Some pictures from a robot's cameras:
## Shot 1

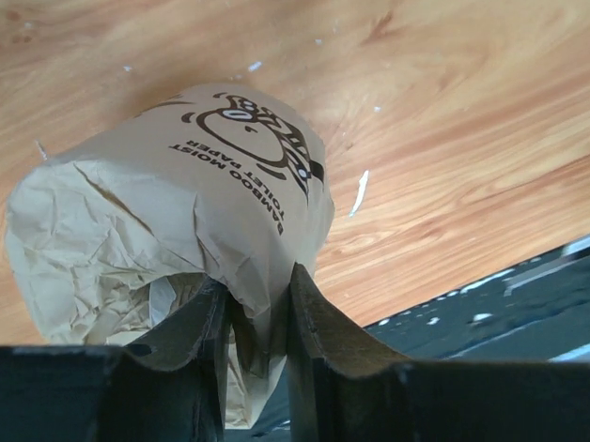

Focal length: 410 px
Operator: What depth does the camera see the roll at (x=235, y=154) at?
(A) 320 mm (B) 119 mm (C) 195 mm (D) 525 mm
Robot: B
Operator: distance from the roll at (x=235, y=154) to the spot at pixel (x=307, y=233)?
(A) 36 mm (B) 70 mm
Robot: A
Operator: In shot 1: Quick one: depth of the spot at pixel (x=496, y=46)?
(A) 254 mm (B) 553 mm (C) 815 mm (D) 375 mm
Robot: A
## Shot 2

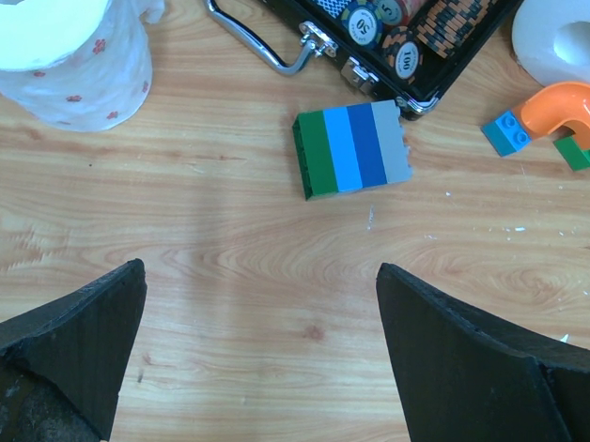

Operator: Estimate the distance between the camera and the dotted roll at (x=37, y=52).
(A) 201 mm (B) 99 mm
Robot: A
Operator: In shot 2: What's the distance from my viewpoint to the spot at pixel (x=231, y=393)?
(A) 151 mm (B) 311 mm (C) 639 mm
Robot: B
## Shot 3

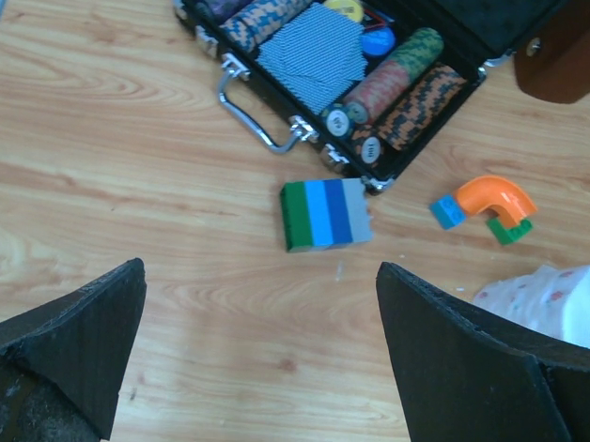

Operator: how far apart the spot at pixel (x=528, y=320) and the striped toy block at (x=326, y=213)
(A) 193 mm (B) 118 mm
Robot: A
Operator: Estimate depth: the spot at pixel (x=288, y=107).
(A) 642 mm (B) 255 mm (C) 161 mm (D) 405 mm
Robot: D
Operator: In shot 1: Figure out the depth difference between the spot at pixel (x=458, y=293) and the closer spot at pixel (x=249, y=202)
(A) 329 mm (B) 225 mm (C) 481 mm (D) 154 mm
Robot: B
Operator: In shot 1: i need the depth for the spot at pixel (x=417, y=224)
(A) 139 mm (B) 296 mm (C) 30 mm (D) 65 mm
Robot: B
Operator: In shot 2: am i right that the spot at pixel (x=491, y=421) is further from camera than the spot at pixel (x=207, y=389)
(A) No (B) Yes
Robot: A
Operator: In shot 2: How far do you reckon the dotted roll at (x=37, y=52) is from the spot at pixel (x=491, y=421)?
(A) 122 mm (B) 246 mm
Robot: B
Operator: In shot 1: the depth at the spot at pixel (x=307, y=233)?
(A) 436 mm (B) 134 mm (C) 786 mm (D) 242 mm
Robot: B
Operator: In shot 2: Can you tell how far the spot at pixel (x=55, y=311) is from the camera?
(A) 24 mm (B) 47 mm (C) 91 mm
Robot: C
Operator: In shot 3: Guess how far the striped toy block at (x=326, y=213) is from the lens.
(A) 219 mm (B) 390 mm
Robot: B
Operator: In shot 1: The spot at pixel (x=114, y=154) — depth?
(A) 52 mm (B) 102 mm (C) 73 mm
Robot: B
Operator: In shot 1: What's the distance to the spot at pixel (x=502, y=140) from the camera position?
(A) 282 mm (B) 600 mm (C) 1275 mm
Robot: A
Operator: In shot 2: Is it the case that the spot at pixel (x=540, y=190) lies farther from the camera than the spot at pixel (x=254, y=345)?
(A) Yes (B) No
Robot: A
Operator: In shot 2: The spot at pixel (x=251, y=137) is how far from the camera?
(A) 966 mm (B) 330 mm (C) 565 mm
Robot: B
